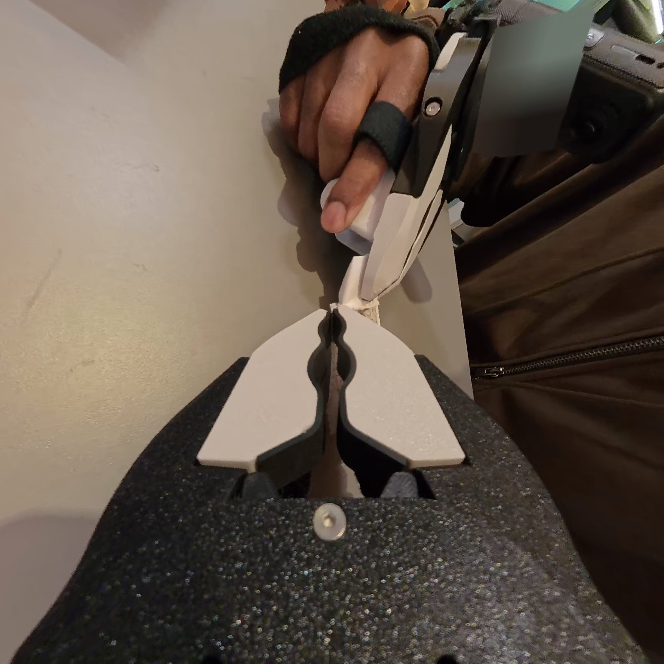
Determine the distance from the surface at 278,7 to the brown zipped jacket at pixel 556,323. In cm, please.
38.1 cm

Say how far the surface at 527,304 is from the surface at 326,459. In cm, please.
25.8 cm

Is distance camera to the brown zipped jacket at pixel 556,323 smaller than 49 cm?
yep

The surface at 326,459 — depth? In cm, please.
14.8 cm

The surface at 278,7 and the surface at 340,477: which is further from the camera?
the surface at 278,7

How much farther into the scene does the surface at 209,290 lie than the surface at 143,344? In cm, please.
2.3 cm

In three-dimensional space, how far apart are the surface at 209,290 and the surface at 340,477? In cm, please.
11.9 cm

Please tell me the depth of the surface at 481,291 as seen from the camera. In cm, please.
32.1 cm

